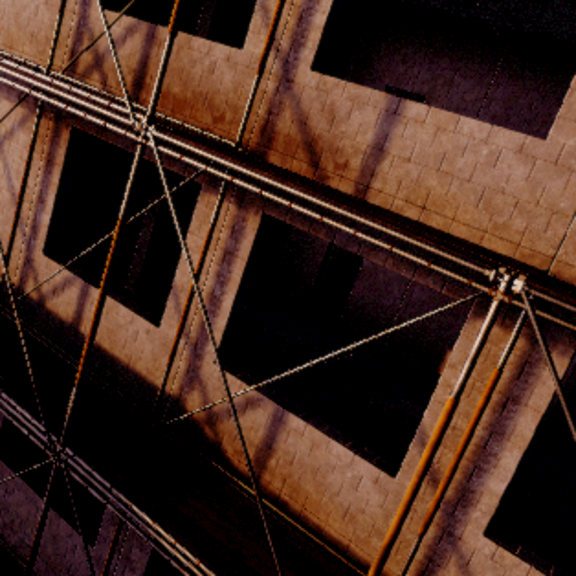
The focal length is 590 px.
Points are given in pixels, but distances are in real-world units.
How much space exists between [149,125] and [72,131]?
156 inches

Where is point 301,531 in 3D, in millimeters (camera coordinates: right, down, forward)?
(179, 2980, 7116)

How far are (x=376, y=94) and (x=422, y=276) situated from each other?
2127 millimetres

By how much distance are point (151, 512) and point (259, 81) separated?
5249 mm

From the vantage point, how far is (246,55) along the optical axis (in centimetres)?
764

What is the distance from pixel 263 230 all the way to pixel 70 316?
156 inches

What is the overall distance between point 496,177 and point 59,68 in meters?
7.23

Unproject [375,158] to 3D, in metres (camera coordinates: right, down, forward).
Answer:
(1.01, -1.47, 6.72)

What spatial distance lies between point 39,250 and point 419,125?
268 inches

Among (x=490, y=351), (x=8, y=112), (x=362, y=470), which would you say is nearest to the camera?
(x=490, y=351)

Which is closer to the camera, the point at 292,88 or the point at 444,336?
the point at 292,88

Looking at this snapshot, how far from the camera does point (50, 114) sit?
9.78 metres

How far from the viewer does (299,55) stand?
7.21 meters

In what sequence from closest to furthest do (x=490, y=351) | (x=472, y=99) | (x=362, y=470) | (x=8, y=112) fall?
(x=490, y=351) → (x=362, y=470) → (x=8, y=112) → (x=472, y=99)

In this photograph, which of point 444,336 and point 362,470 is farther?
point 444,336

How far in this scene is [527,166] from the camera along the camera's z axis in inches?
230

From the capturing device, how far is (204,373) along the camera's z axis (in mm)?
8190

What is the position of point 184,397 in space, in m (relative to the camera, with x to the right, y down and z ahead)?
(-1.47, 1.57, 8.41)

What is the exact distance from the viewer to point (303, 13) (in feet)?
23.5

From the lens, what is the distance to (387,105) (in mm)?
6613

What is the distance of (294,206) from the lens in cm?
527

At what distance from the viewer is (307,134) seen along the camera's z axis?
23.6 ft
